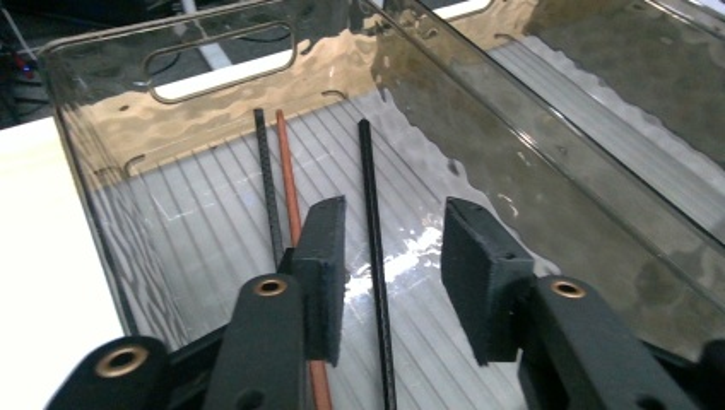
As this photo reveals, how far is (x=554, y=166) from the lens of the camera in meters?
0.15

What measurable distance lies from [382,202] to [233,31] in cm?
12.2

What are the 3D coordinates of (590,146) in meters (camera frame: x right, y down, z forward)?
(0.096, -0.025, 0.155)

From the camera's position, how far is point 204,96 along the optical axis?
21.2 centimetres

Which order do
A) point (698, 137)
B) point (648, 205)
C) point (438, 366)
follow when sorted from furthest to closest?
point (698, 137), point (438, 366), point (648, 205)

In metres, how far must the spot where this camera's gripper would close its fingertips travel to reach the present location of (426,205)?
0.11

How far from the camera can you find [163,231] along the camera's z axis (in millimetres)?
194

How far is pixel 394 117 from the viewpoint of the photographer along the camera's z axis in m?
0.23

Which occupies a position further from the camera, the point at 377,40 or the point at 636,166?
the point at 636,166

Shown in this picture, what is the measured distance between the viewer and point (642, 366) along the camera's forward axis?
0.05m

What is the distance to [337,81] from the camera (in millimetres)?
256

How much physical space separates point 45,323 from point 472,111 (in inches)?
8.66

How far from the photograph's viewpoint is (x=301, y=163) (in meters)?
0.23

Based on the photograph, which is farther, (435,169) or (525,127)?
(435,169)

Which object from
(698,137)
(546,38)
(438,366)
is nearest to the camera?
(438,366)

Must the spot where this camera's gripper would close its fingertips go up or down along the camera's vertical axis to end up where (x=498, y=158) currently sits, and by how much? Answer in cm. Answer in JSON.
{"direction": "up", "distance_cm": 2.9}

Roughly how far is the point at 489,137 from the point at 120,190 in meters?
0.17

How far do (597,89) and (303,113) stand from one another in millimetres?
232

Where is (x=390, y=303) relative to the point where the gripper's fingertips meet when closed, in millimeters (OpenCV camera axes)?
(4, 41, 71)

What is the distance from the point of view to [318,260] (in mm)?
75

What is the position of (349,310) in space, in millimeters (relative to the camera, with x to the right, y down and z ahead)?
(-6, 51, 181)

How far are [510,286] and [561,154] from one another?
0.12 m

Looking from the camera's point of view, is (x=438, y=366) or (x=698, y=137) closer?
(x=438, y=366)

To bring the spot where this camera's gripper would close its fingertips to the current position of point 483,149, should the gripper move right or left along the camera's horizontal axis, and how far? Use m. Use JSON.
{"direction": "right", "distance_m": 0.047}

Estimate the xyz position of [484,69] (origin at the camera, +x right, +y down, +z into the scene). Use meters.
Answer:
(0.061, -0.068, 0.184)

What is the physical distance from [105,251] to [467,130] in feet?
0.50

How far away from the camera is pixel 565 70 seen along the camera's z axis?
1.006 feet
